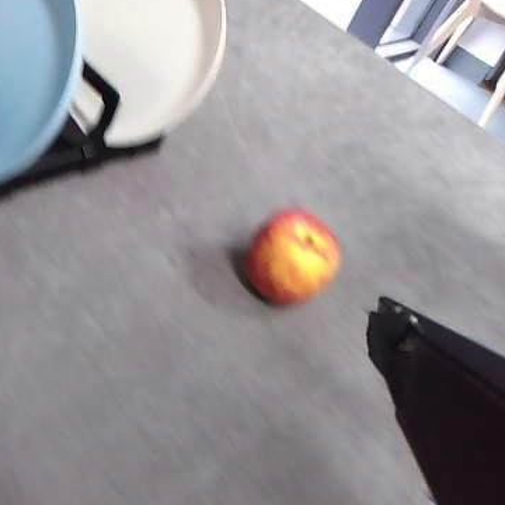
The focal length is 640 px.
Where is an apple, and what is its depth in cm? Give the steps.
Pixel: (293, 258)
Edge pixels: (258, 292), (324, 225)
Apparent span = sqrt((324 - 258)**2 + (292 - 225)**2) = 94 px
True span ~ 7.8 cm
Depth = focal length * true span / apparent span = 640 * 7.8 / 94 = 53.1 cm
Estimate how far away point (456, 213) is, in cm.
74.3
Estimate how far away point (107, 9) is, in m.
0.618
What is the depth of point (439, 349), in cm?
10.7
